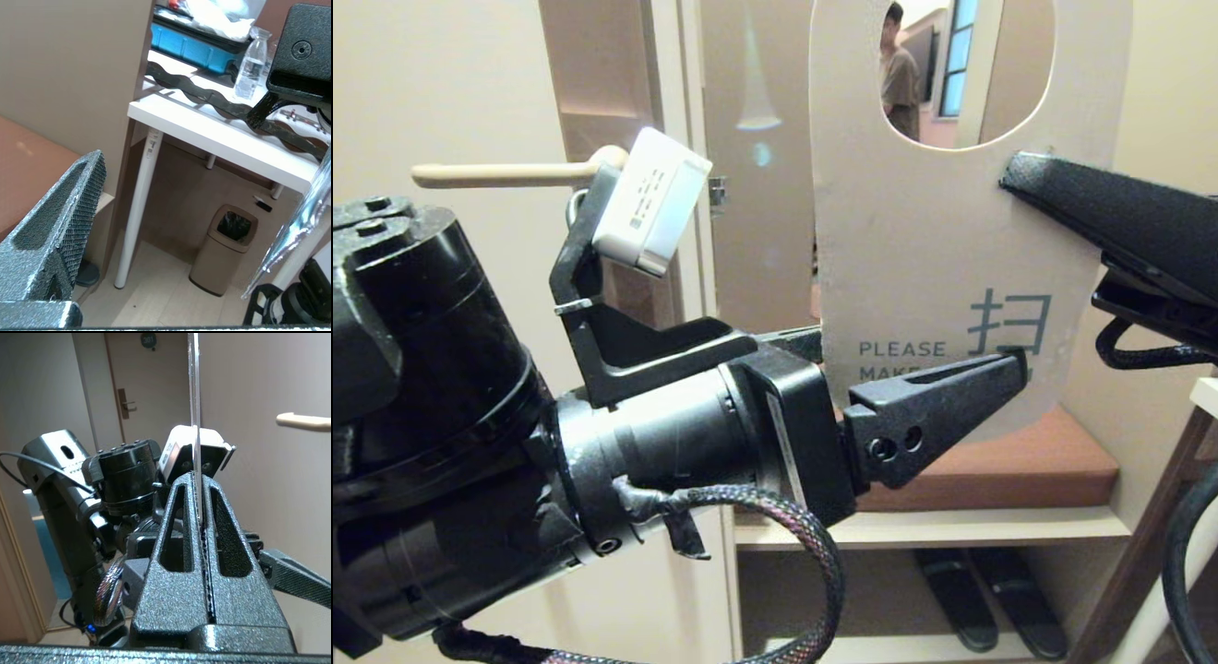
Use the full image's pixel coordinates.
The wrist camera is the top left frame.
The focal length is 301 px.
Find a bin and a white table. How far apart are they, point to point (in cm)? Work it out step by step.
Bin: pixel (226, 248), depth ~ 104.9 cm
White table: pixel (220, 133), depth ~ 67.6 cm
Difference across the image ~ 36.1 cm
Depth difference = 104.9 - 67.6 = 37.3 cm
Distance = sqrt(difference across the image**2 + depth difference**2) = sqrt(36.1**2 + 37.3**2) = 51.9 cm
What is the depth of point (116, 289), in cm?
104.3
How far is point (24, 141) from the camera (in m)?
0.785
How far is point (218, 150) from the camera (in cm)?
66.0
